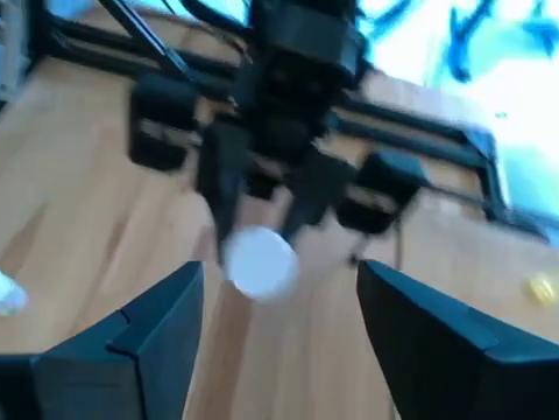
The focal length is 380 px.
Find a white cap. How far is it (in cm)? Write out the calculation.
Position in the image: (260, 267)
Edges: (236, 287), (283, 240)
Apparent size = sqrt((283 - 236)**2 + (287 - 240)**2) = 66 px
True size ~ 3.1 cm
Depth = focal length * true size / apparent size = 380 * 3.1 / 66 = 17.8 cm
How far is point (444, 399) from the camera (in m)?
0.07
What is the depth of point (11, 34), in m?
0.51
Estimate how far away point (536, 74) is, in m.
2.26
